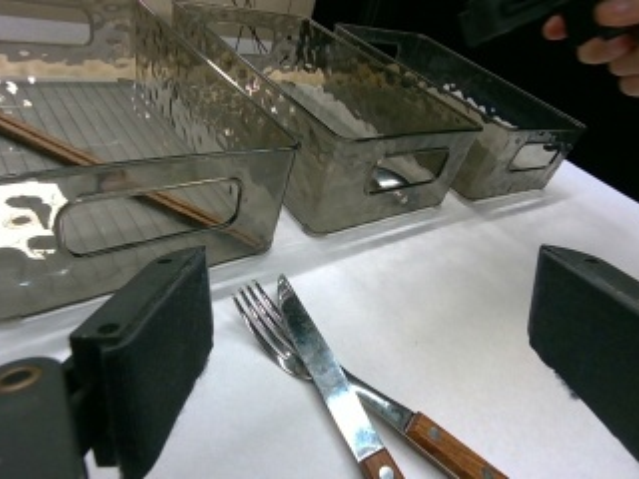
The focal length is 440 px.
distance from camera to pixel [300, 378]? 8.3 inches.
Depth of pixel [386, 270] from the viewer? 11.6 inches.
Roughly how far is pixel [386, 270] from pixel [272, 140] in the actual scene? 4.5 inches.
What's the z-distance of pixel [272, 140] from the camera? 9.9 inches.
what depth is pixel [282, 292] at 9.5 inches.
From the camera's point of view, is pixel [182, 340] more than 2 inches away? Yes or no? Yes.
